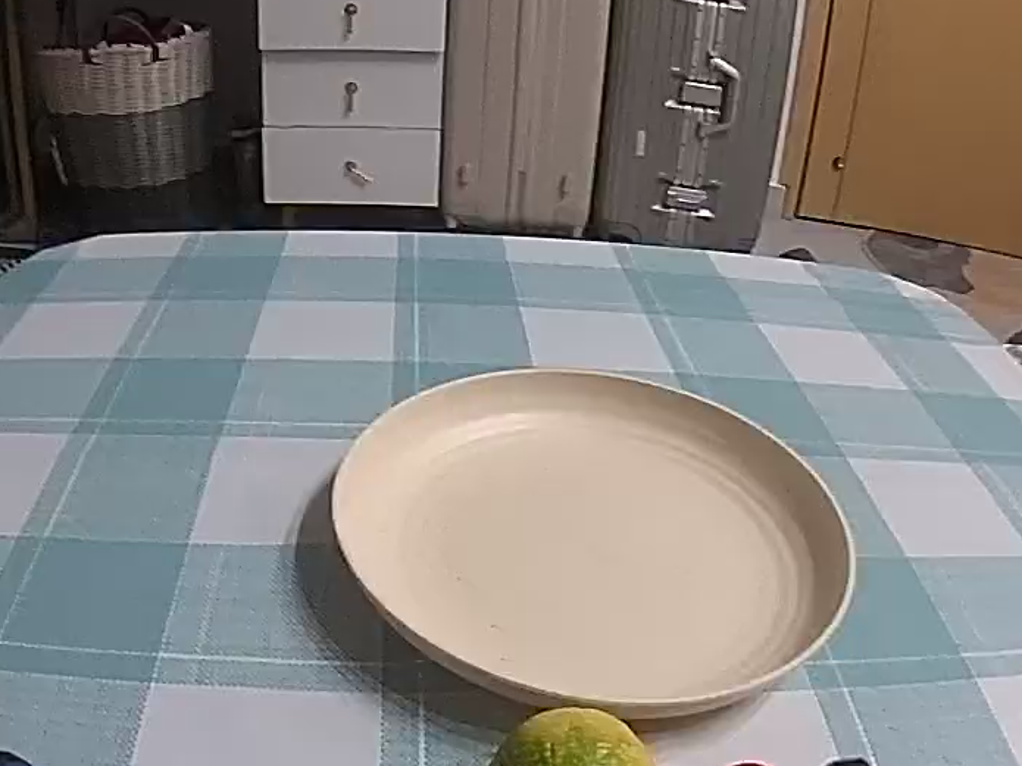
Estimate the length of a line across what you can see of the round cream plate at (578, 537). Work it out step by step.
Actual size ≈ 19.5 cm
Edge pixels: (333, 503), (852, 580)
Size in pixels = √((852 - 333)² + (580 - 503)²) = 525 px
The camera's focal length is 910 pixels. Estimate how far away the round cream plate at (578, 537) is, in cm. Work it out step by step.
Depth = focal length · actual size / size in pixels = 910 · 19.5 / 525 = 33.8 cm
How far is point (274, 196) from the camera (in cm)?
168.0
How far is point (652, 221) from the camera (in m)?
1.64
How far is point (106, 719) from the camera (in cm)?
27.3
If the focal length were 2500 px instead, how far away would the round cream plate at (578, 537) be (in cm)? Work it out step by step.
Depth = focal length · actual size / size in pixels = 2500 · 19.5 / 525 = 92.9 cm
